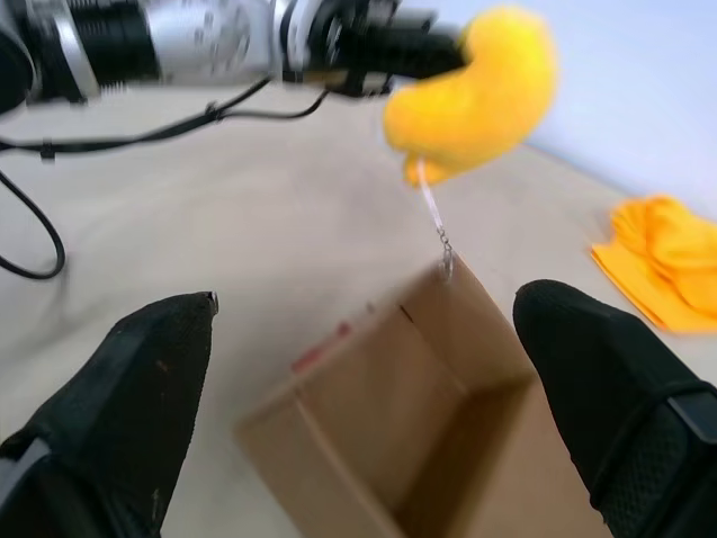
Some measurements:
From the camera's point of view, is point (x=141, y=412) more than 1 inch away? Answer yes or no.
Yes
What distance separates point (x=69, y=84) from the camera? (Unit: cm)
Its depth is about 23.4 centimetres.
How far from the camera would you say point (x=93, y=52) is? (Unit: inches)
9.0 inches from the camera.
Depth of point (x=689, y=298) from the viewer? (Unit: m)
0.455 metres, roughly.
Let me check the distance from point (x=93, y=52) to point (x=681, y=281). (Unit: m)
Approximately 0.557 metres.
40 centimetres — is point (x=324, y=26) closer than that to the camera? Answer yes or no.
Yes
